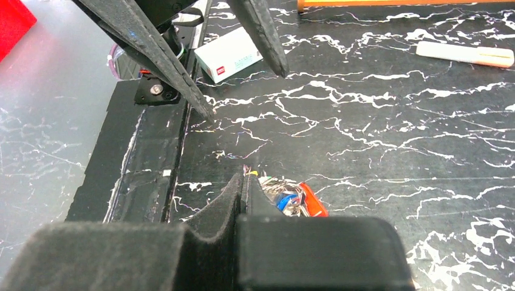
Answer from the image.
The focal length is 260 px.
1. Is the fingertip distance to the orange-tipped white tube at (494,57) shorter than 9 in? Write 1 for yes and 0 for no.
0
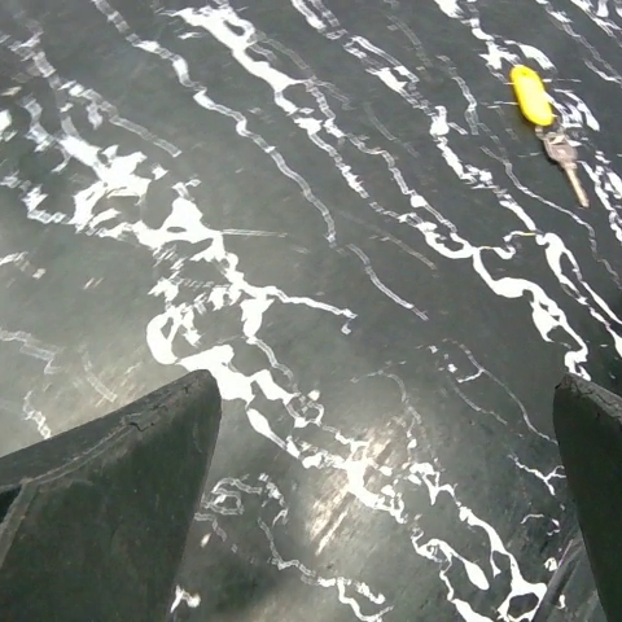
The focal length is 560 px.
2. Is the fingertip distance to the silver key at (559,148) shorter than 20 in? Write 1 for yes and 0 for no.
1
